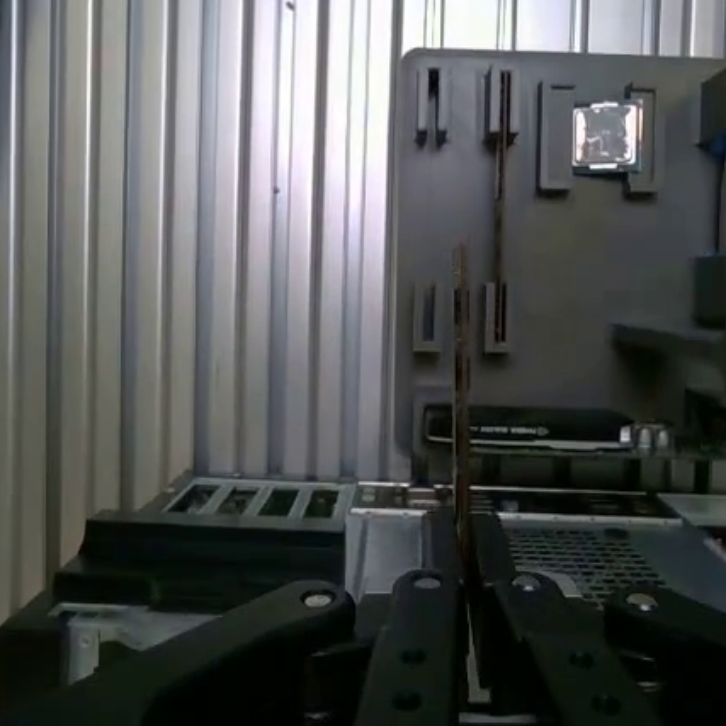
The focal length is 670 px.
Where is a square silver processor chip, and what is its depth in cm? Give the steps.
Location: (607, 130)
Endpoints: (606, 102), (606, 170)
Apparent size = 170 - 102 = 68 px
True size ≈ 3.5 cm
Depth = focal length × true size / apparent size = 670 × 3.5 / 68 = 34.5 cm
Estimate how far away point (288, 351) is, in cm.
36.1
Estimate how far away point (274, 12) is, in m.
0.354
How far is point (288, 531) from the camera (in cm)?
23.1
